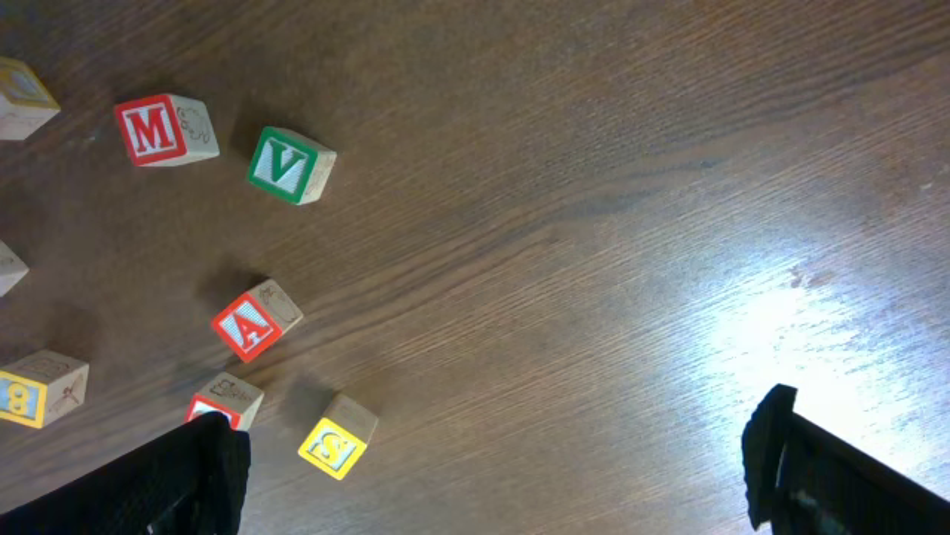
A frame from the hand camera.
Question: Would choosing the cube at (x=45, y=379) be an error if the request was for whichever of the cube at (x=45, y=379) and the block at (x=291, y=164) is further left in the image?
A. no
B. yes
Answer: A

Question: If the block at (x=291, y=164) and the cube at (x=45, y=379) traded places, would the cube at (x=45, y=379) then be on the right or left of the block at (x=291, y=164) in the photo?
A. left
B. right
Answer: B

